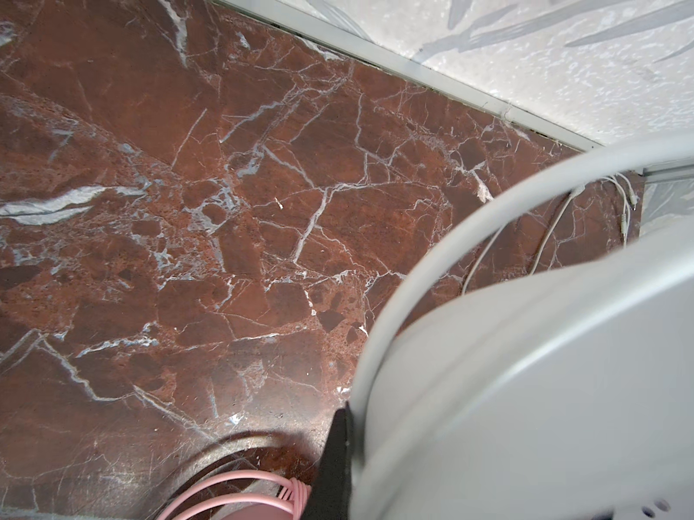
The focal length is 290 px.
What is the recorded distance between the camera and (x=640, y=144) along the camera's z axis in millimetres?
63

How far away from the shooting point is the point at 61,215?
0.771ft

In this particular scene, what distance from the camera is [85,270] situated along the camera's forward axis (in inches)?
9.55

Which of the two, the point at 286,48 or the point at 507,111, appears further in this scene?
the point at 507,111

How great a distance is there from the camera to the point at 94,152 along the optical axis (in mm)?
241

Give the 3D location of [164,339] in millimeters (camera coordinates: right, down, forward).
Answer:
(-162, 67, 266)

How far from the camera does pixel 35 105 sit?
0.226 meters

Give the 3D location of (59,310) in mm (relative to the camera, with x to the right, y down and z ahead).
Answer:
(-226, 37, 237)

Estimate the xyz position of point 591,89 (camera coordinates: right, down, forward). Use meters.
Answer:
(0.338, -0.221, 0.392)

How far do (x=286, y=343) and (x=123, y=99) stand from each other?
0.246m

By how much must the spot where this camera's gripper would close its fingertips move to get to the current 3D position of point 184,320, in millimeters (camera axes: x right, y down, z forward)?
(-149, 1, 177)

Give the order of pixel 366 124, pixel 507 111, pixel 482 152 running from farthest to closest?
pixel 507 111, pixel 482 152, pixel 366 124

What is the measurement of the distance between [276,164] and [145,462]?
28.1 cm

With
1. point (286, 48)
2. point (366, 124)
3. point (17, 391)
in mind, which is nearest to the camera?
point (17, 391)

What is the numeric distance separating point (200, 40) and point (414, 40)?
23.0 cm

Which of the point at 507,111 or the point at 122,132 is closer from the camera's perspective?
the point at 122,132

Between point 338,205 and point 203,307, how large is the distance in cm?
16.3

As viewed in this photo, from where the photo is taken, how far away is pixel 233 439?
0.960 ft

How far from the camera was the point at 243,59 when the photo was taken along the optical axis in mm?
278

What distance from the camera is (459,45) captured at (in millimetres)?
340

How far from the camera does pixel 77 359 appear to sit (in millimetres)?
243

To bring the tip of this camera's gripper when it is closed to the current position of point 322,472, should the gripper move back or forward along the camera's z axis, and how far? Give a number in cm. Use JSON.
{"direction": "back", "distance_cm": 2.4}

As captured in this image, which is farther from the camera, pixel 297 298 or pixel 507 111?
pixel 507 111

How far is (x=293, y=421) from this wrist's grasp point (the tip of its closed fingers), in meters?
0.254

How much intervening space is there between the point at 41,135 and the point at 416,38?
364 mm

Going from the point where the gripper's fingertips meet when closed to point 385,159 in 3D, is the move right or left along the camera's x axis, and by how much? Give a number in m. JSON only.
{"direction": "right", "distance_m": 0.044}

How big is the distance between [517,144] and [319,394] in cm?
42.1
